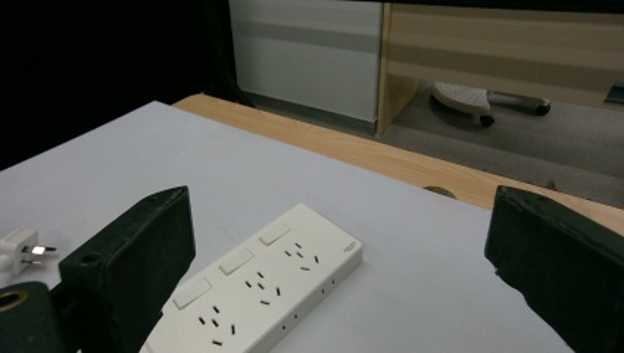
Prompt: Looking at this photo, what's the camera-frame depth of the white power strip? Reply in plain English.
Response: About 256 mm from the camera.

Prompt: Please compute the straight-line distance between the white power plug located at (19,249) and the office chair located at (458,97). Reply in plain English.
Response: Straight line: 1834 mm.

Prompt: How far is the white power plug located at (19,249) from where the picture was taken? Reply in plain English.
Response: Roughly 303 mm from the viewpoint.

